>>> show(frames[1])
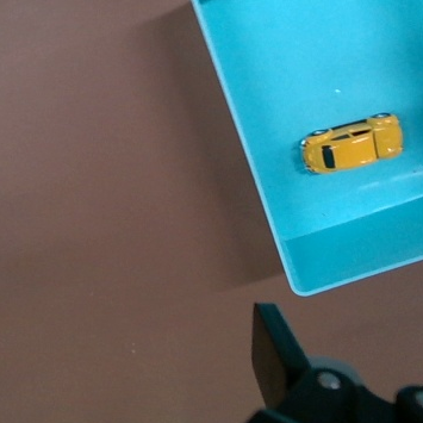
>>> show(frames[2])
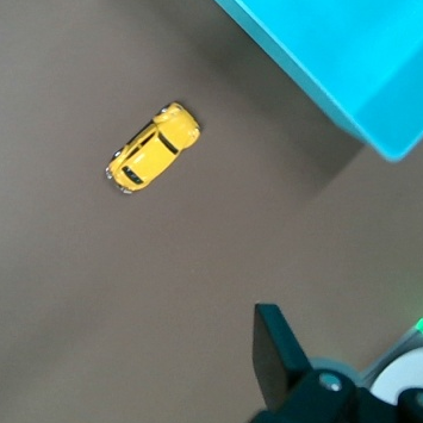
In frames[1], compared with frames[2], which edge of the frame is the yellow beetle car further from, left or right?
Left
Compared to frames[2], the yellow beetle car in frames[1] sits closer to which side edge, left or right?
Right
